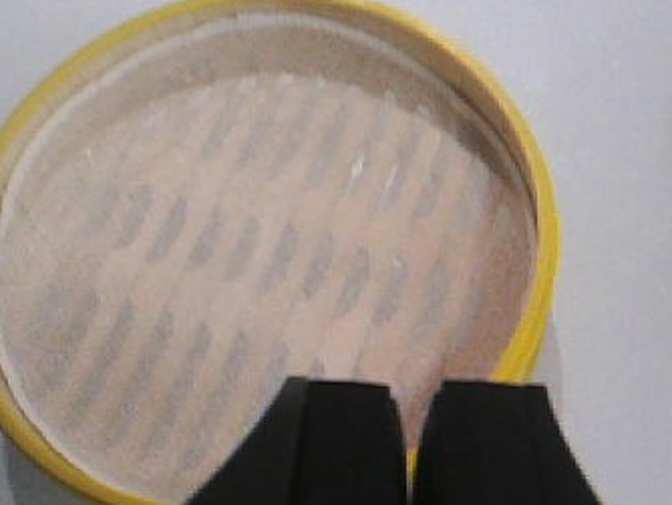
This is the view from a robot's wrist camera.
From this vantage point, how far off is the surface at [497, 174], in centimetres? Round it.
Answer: Approximately 39 centimetres.
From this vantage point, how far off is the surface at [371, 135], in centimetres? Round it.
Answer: Approximately 41 centimetres.
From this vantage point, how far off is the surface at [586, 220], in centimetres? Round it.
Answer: Approximately 42 centimetres.
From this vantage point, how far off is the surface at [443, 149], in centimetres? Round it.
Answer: Approximately 41 centimetres.
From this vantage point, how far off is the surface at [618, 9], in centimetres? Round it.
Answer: Approximately 47 centimetres.
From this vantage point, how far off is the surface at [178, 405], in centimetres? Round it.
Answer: Approximately 37 centimetres.
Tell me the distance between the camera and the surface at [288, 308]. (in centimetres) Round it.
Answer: Approximately 39 centimetres.
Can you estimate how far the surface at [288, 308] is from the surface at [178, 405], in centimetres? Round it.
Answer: Approximately 5 centimetres.
